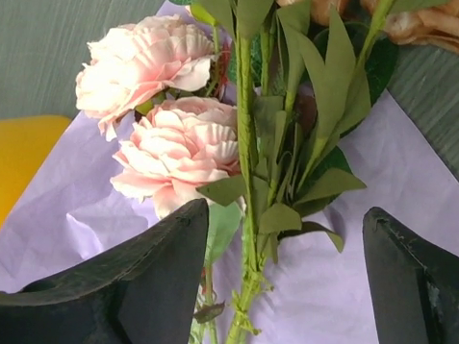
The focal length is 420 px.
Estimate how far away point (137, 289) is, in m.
0.08
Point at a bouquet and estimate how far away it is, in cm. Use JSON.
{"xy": [248, 80], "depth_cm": 16.3}
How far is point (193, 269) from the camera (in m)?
0.13
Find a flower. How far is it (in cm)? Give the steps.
Location: (152, 56)
Endpoints: (76, 104), (202, 32)
Size in pixels = √((202 - 76)² + (104 - 32)²) = 145 px
Actual size ≈ 7.4 cm
Depth = focal length × actual size / size in pixels = 420 × 7.4 / 145 = 21.4 cm
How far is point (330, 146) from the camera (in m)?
0.17
